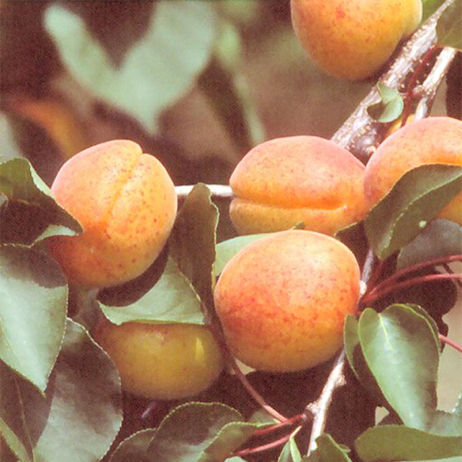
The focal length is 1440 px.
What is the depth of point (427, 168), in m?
0.449
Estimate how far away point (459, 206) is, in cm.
47.0
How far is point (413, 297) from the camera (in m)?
0.482
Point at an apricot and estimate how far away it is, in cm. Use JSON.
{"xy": [287, 300], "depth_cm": 45.5}
